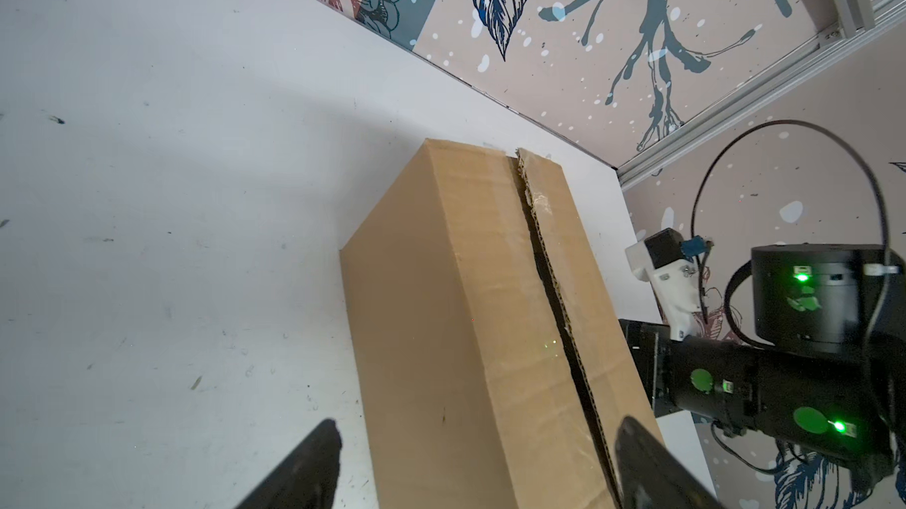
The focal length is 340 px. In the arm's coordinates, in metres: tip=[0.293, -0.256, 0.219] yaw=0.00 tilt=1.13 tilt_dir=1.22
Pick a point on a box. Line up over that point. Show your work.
Box: pixel (499, 381)
Where the gripper would land: (296, 450)
Error right in the picture: about 0.048 m
Error up in the picture: about 0.024 m
Picture right, in the arm's axes = (cos(yaw), sin(yaw)) = (cos(0.00), sin(0.00)) = (1.000, 0.000)
Picture up, in the arm's axes = (-sin(yaw), cos(yaw)) = (0.000, 1.000)
Move = error right * picture right + error up * picture up = 0.048 * (1.000, 0.000) + 0.024 * (0.000, 1.000) = (0.048, 0.024) m
Goal = tip + move = (0.293, -0.256) + (0.048, 0.024) = (0.341, -0.232) m
Distance to move = sqrt(0.048^2 + 0.024^2) = 0.054 m
Already lined up (within 0.02 m)? 0.054 >= 0.02, so no
